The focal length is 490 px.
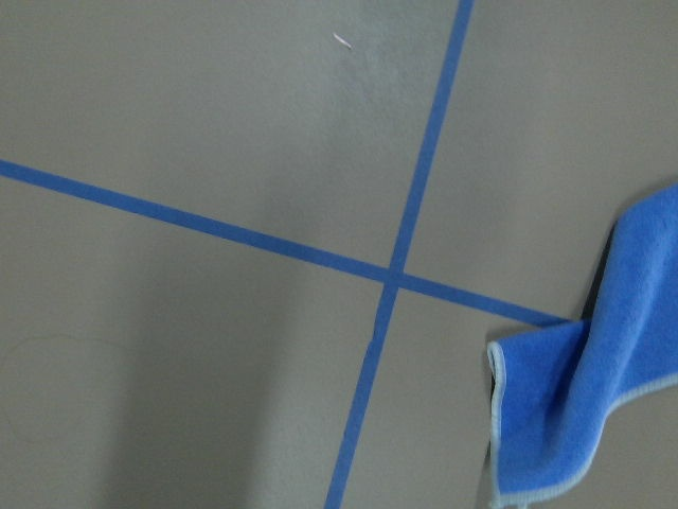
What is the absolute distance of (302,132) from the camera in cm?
33.9

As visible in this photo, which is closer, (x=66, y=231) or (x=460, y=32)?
(x=66, y=231)

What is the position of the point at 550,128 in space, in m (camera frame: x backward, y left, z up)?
(-0.348, -0.149, 0.088)

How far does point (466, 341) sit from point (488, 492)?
3.89 inches

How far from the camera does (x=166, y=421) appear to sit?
31.6 cm

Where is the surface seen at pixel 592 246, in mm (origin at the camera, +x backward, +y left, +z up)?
(-341, -176, 4)

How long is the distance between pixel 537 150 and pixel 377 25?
0.144 meters

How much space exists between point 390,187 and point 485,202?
0.067 meters

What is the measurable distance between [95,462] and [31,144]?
0.703ft

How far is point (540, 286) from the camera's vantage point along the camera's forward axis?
0.337 metres

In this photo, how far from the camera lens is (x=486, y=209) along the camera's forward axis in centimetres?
34.0

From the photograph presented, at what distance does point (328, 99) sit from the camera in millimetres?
342

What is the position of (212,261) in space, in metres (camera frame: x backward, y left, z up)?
(-0.328, 0.086, -0.006)

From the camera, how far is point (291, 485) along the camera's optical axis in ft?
1.039

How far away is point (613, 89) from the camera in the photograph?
13.90 inches

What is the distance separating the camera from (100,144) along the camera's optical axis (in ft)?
1.087

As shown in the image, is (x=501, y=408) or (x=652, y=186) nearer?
(x=501, y=408)

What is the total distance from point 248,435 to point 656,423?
0.902 ft

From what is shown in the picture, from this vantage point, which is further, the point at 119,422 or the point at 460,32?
the point at 460,32

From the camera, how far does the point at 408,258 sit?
1.097 ft

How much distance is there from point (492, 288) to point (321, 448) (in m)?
0.156
